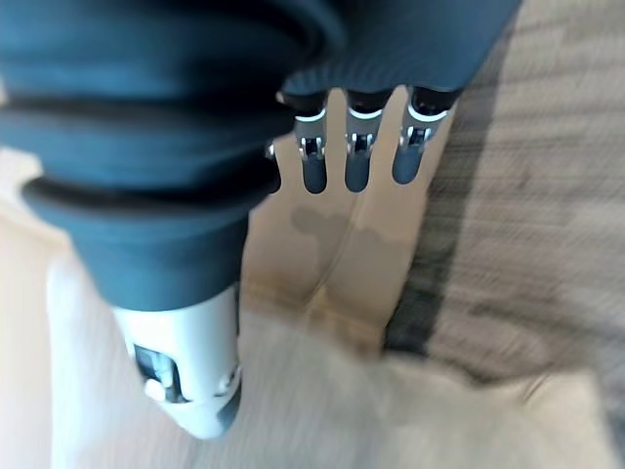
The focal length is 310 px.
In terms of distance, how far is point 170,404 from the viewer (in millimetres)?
70

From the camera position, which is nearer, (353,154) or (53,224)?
(53,224)

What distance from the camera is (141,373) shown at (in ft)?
0.216

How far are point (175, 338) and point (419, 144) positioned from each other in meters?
0.134

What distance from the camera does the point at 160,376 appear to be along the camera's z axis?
0.064 m

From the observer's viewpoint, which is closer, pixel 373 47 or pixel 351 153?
pixel 373 47

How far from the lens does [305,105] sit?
0.129 metres

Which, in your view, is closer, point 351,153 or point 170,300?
point 170,300

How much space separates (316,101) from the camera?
0.129 metres

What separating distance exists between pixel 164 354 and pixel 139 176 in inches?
1.41

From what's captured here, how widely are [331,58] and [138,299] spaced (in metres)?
0.060

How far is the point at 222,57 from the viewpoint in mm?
43

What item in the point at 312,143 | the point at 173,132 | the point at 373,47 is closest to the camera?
the point at 173,132

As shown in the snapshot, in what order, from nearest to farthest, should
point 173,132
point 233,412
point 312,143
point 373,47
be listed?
point 173,132, point 373,47, point 233,412, point 312,143

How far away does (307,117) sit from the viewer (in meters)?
0.142

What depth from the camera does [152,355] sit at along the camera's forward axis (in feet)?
0.203

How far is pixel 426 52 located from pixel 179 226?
0.216 feet

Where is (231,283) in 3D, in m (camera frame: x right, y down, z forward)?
(-0.014, 0.007, 0.064)

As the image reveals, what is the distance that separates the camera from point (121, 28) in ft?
0.116

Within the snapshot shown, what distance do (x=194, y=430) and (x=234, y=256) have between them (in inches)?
2.15

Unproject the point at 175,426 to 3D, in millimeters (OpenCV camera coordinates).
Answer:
(-53, 76, 132)

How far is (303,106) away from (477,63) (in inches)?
2.72

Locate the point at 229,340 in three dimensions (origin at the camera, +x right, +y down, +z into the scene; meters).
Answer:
(-0.016, 0.021, 0.070)
